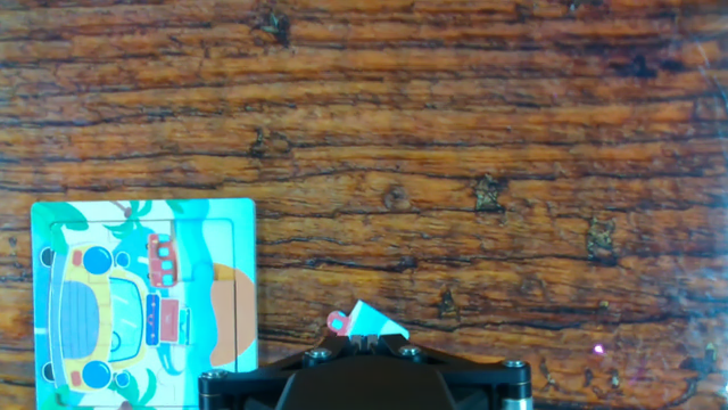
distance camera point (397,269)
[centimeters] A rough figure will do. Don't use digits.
Thirty-four centimetres
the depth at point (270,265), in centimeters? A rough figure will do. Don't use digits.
Thirty-four centimetres
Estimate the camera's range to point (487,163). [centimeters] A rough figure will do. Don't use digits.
Thirty-three centimetres
